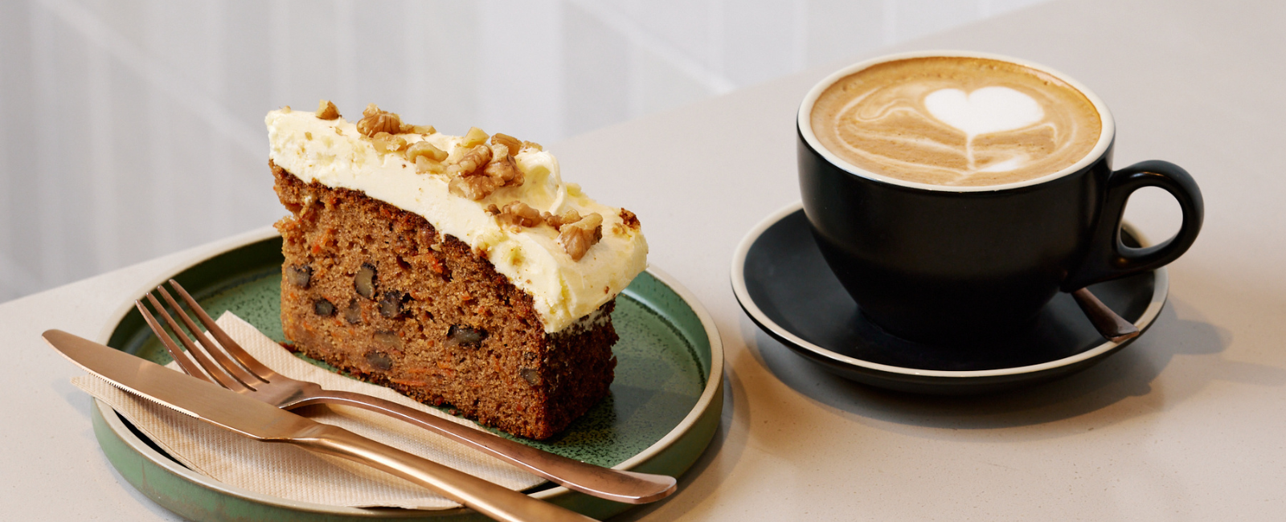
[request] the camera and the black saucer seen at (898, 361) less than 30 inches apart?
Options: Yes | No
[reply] Yes
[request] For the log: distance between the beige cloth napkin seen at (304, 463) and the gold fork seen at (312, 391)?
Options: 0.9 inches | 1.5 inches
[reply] 1.5 inches
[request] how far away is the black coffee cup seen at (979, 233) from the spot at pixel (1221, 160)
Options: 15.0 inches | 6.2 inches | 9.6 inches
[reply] 9.6 inches
